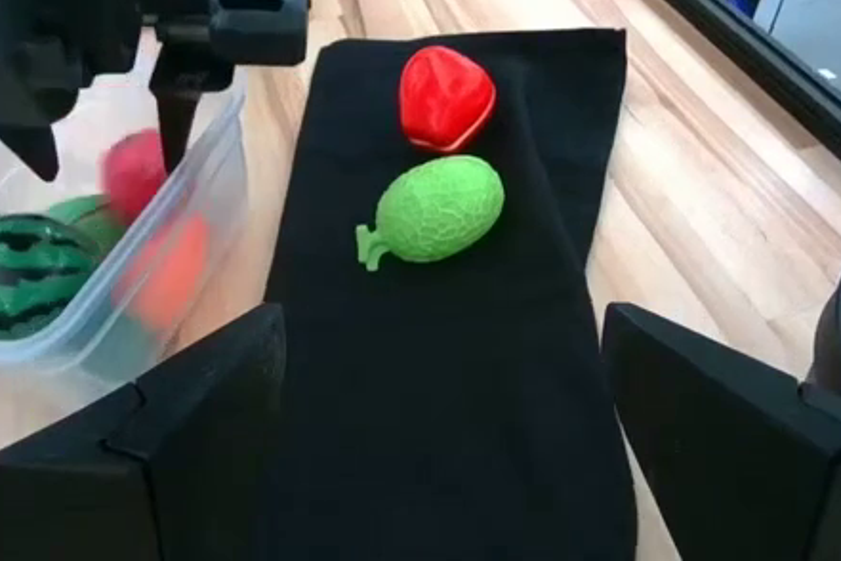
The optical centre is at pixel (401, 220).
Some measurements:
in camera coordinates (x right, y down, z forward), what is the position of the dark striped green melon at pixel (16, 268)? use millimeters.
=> (-151, 18, 246)
